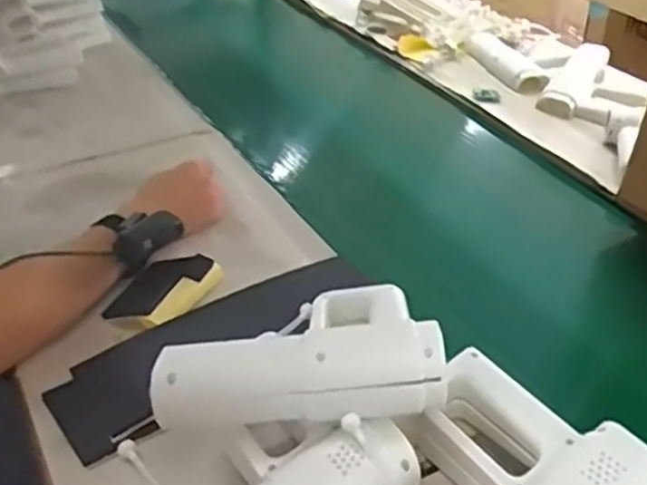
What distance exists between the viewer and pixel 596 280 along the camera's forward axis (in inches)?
39.29

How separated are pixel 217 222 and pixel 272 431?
13.80 inches

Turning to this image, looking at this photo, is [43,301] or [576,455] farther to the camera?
[43,301]

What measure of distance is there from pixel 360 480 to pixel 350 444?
0.090ft

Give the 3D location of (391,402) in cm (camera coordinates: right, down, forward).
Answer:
(4.9, 11.5, 51.7)

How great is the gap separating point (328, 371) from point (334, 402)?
23 mm

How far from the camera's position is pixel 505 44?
143.8cm

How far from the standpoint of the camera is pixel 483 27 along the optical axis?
1.488 m

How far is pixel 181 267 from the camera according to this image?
756 mm

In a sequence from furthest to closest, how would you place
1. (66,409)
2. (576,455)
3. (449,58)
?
(449,58)
(66,409)
(576,455)

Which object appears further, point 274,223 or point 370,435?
point 274,223

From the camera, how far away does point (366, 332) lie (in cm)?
56.3

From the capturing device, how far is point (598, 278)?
0.993 meters

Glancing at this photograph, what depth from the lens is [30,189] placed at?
1.028m

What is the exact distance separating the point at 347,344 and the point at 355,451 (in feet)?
0.248

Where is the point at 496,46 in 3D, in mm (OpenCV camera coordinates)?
(338, -383, 1422)

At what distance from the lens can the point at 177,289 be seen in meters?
0.741

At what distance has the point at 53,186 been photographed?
0.994 metres

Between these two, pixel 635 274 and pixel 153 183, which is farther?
pixel 635 274

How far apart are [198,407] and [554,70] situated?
1062mm

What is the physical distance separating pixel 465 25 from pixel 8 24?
0.911 meters

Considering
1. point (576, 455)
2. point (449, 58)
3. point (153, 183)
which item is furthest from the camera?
point (449, 58)

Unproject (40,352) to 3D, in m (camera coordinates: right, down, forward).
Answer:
(-0.265, 0.103, 0.688)
